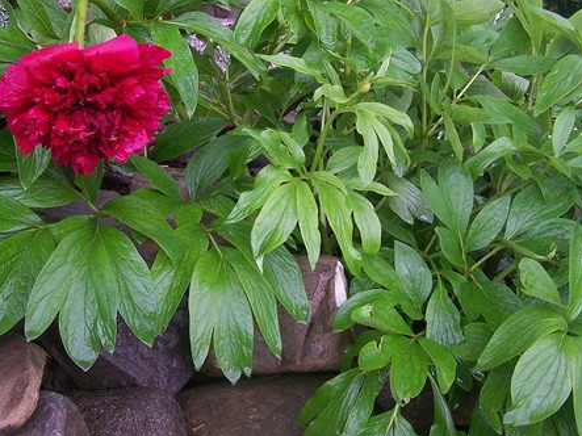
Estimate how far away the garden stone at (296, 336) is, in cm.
97.0
